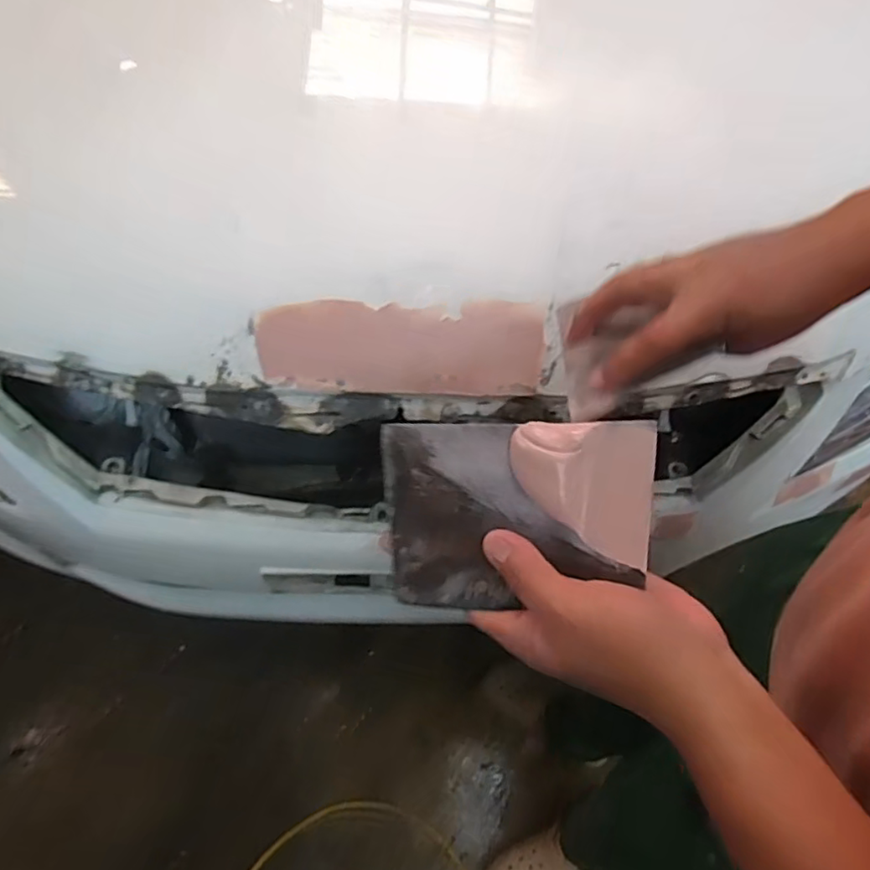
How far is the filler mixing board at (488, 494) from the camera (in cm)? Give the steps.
Endpoints: (386, 510), (651, 510)
True size ≈ 13.8 cm
Apparent size = 651 - 386 = 265 px
Focal length ≈ 610 px
Distance = focal length × true size / apparent size = 610 × 13.8 / 265 = 31.8 cm
